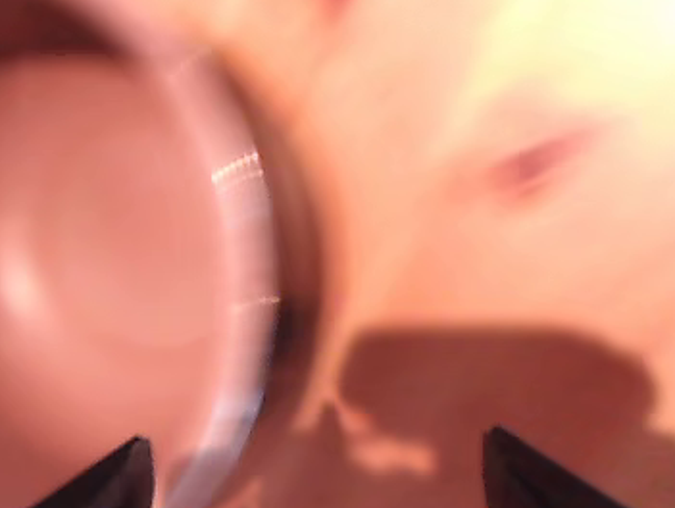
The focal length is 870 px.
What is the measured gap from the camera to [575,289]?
270 mm

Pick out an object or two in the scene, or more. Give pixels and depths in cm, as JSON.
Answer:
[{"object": "empty pot", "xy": [6, 241], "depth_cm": 31.8}]

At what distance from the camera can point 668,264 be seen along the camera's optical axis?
26.1 cm

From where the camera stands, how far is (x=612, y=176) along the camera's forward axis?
26.3 centimetres

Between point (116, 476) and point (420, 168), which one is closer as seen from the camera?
point (116, 476)

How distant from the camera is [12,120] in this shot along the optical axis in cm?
30.2

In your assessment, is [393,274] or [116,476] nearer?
[116,476]

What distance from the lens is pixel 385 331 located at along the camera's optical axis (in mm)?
291

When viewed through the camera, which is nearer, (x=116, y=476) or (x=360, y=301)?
(x=116, y=476)

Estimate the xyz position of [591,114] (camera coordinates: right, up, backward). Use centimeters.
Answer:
(7.4, 4.1, -26.3)

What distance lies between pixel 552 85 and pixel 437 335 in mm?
85

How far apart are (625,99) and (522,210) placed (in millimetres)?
43

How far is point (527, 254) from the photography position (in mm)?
273

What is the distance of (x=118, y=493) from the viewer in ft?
0.37

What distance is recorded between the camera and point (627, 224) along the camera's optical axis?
0.26 m

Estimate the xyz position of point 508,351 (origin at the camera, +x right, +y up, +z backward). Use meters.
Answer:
(0.054, -0.031, -0.278)

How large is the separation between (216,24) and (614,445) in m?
0.19

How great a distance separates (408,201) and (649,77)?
7.8 cm
